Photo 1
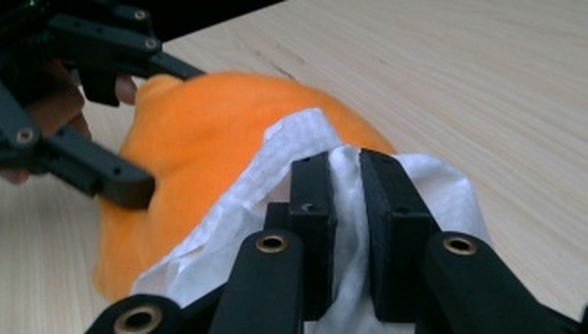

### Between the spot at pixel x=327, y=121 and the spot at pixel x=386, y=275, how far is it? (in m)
0.057

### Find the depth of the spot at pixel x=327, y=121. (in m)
0.119

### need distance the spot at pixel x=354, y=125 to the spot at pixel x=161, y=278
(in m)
0.073

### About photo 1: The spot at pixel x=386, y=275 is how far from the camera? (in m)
0.074

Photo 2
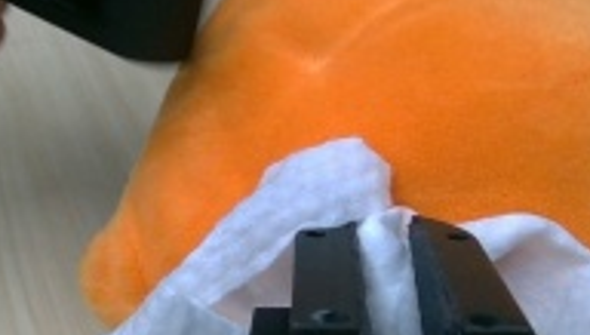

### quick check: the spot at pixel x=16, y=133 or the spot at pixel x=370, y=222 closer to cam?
spot at pixel x=370, y=222

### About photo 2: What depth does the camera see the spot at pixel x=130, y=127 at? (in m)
0.282

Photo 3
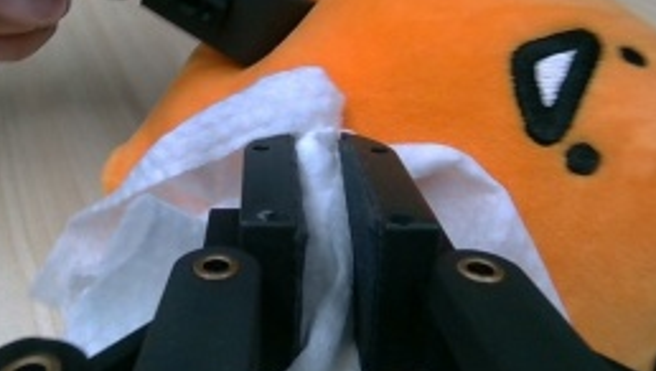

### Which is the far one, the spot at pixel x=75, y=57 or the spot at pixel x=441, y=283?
spot at pixel x=75, y=57

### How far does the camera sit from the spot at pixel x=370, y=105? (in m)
0.118

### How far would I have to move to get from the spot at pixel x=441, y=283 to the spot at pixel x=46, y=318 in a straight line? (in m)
0.149

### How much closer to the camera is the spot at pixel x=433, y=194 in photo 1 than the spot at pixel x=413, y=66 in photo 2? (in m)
0.027

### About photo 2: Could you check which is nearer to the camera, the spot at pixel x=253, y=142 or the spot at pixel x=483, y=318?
spot at pixel x=483, y=318

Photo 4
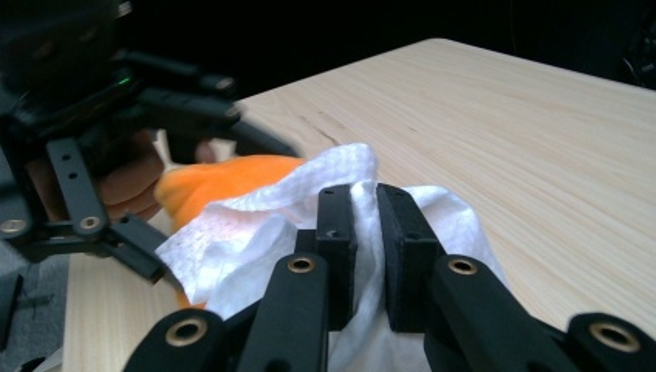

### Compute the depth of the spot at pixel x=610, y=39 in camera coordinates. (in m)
1.243

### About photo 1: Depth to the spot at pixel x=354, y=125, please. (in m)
0.127

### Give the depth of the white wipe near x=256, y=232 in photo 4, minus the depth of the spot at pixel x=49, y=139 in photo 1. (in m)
-0.042

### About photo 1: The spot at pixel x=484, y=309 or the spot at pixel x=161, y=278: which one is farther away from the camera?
spot at pixel x=161, y=278

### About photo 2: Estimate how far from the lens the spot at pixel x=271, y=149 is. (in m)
0.121

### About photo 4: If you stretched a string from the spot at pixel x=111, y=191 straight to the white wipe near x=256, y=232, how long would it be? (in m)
0.120

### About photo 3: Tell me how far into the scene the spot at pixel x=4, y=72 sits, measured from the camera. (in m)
0.250

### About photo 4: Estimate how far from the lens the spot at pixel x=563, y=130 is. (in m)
0.338

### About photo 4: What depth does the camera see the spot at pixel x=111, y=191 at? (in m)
0.175

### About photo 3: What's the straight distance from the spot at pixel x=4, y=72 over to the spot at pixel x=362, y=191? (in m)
0.241

